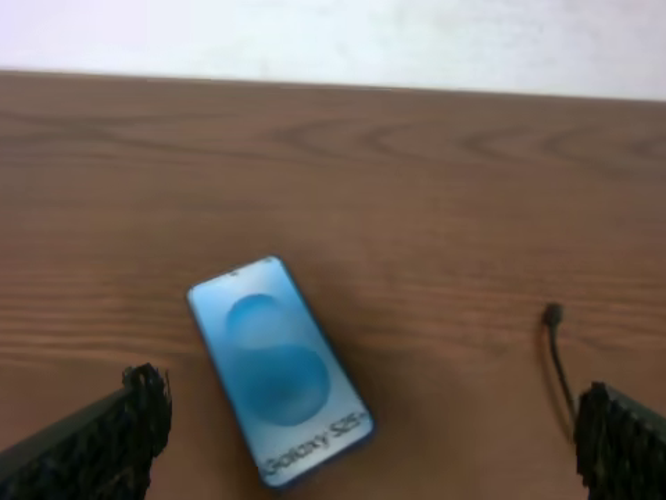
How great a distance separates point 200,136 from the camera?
0.465 metres

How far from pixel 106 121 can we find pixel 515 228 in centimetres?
41.7

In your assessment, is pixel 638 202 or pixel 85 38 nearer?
pixel 638 202

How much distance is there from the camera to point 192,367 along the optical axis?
1.030 ft

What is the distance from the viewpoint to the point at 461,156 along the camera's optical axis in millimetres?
463

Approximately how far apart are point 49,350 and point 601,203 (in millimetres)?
485

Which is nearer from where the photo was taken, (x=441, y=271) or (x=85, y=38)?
(x=441, y=271)

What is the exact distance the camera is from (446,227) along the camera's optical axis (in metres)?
0.400

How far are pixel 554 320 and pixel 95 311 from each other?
1.125 feet

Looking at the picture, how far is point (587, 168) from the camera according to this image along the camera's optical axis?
0.461 meters

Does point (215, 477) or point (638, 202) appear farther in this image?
point (638, 202)

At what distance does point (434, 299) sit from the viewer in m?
0.352

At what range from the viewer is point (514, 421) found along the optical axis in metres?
0.293

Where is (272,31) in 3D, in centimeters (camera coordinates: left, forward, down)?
(6.4, 49.4, -23.7)

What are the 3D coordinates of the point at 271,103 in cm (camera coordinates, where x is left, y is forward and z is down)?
(6.7, 50.6, -16.2)

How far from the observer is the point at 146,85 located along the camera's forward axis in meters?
0.518

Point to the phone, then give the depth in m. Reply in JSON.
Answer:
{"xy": [278, 368], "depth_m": 0.308}

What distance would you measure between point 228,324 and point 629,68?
0.560 meters
